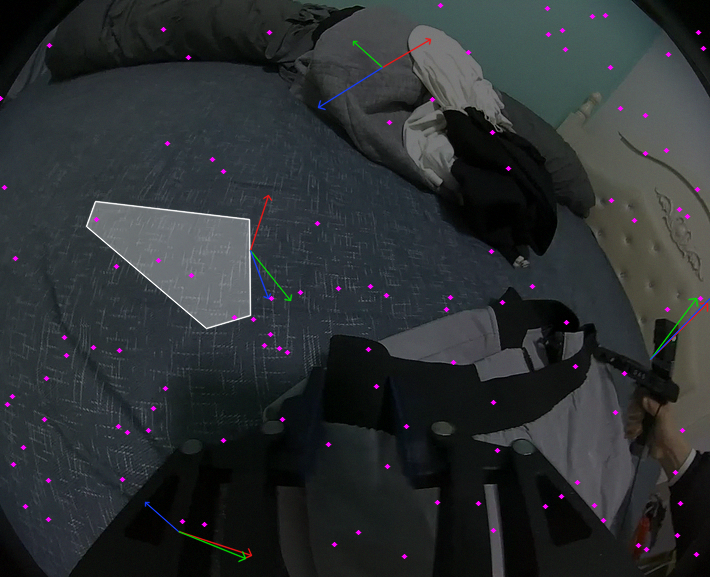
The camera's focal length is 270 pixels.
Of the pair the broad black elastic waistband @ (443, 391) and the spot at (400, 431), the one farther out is the broad black elastic waistband @ (443, 391).
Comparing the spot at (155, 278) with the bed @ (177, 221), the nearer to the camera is the spot at (155, 278).
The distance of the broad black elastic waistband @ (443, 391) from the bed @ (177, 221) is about 204 millimeters.
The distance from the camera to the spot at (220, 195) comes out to 176 millimeters.
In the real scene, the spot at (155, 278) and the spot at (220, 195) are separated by 83 millimeters, point to point.
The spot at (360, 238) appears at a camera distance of 215 millimeters.
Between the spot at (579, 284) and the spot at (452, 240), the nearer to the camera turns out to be the spot at (452, 240).
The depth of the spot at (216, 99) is 237 millimeters.
